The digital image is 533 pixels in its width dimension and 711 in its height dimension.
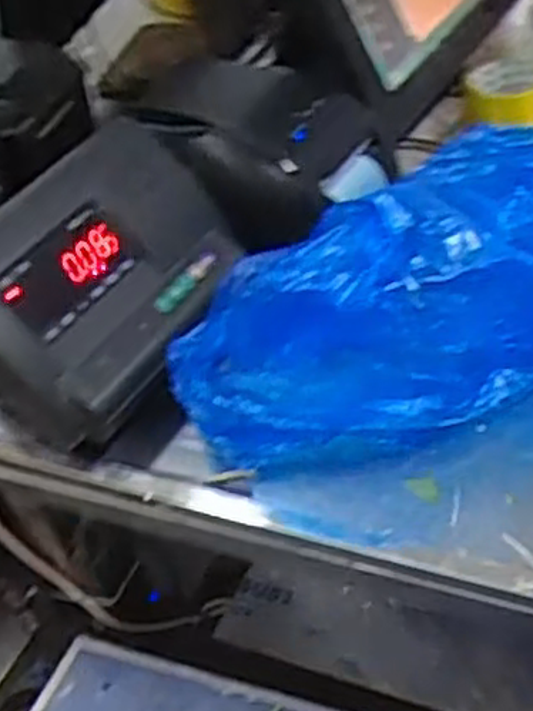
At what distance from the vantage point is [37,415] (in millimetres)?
730

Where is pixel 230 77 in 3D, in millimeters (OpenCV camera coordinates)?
(-31, -245, 864)

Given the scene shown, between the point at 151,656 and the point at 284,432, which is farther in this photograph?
the point at 151,656

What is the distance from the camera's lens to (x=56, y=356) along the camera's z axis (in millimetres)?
720

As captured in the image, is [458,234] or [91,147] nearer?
[458,234]

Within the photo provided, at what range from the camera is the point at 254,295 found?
625 mm

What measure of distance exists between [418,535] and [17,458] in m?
0.32

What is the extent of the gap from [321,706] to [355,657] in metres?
0.43

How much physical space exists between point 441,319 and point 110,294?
0.921 ft

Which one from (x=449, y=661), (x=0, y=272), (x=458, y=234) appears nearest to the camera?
(x=458, y=234)

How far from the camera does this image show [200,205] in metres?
0.84

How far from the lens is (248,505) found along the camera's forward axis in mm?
679

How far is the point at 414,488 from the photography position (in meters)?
0.68

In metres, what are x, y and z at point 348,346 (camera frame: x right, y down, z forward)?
(0.058, -0.005, 0.666)

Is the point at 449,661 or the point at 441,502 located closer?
the point at 441,502

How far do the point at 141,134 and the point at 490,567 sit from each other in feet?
1.60

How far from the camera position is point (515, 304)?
66.1 centimetres

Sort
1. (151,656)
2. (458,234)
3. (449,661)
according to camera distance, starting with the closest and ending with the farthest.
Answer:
(458,234), (151,656), (449,661)

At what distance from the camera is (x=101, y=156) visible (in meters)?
0.80

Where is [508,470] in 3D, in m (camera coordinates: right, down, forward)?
(0.186, 0.089, 0.714)

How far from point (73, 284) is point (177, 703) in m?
0.37

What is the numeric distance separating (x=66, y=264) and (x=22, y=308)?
0.180ft

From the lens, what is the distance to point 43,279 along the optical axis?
0.74m
